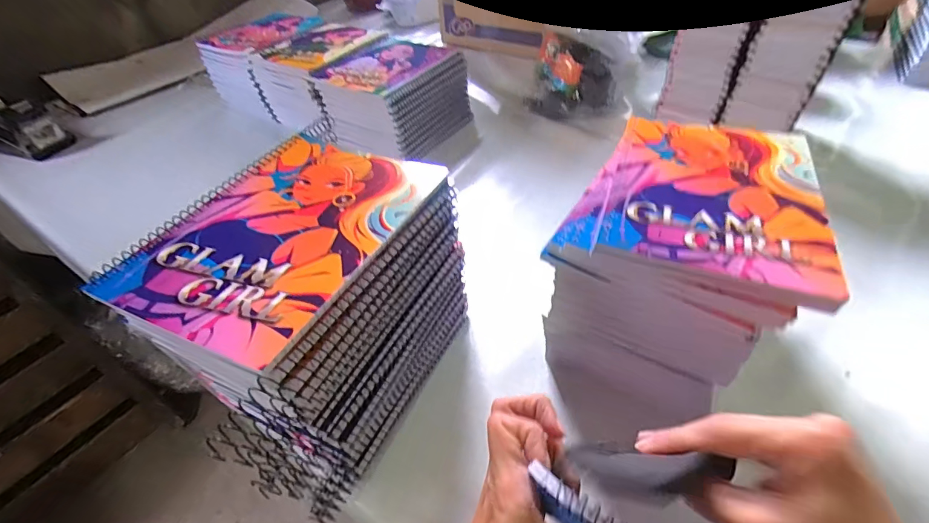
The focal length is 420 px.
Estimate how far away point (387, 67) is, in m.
0.664
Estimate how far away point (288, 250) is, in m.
0.293
